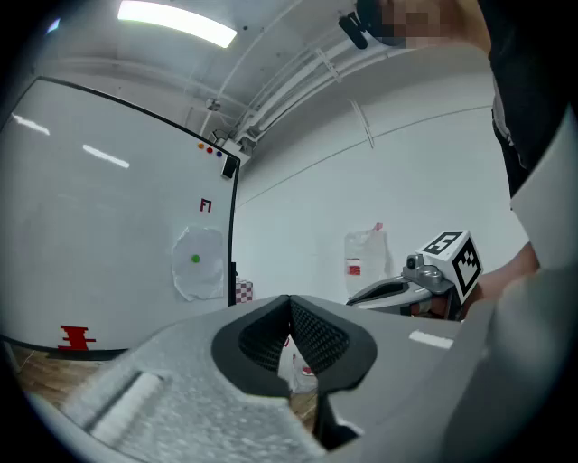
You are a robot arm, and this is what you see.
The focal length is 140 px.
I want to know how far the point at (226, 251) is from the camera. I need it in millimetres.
Roughly 611 millimetres
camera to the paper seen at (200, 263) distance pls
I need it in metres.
Roughly 0.493 metres
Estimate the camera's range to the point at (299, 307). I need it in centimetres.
Roughly 8.5 centimetres
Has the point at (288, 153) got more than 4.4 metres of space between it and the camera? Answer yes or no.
No
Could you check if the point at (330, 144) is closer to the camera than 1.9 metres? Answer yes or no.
Yes
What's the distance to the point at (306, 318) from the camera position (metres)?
Roughly 0.077 metres
